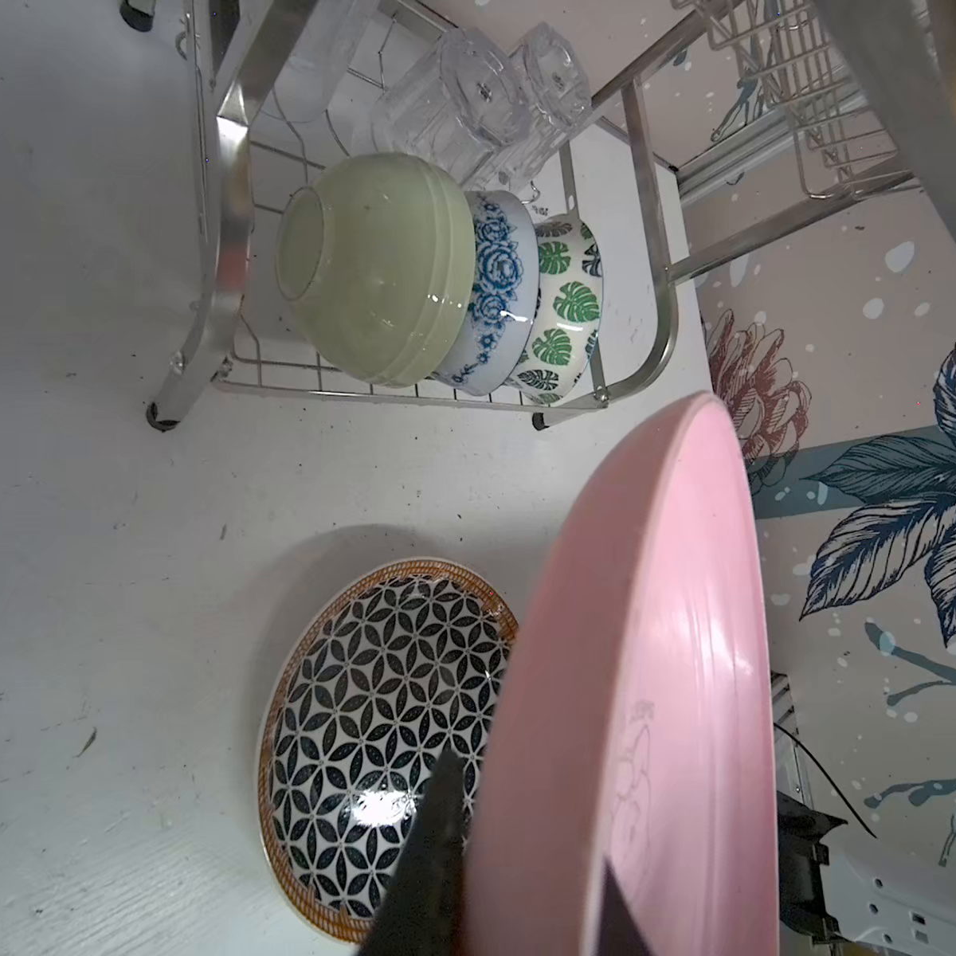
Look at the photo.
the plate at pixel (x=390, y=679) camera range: 33.9 cm
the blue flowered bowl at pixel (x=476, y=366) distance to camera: 30.8 cm
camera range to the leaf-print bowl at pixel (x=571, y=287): 32.6 cm
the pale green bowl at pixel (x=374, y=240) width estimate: 9.7 cm
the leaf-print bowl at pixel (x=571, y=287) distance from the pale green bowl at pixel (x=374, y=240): 13.0 cm
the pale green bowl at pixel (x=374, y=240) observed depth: 24.5 cm
